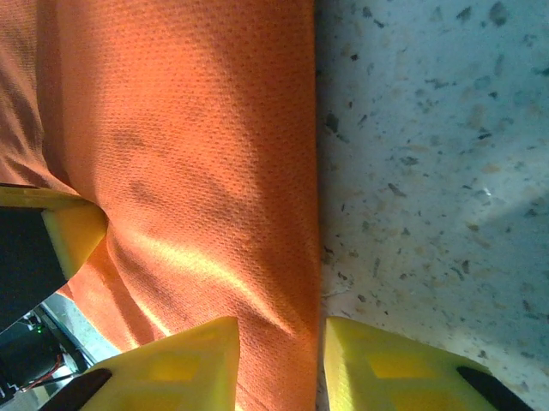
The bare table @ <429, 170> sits 0.067 m from the camera.
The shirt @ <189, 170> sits 0.083 m from the camera.
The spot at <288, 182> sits 0.075 m from the camera.
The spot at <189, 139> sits 0.079 m from the camera.
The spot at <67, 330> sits 0.437 m from the camera.
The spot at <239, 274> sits 0.089 m from the camera.
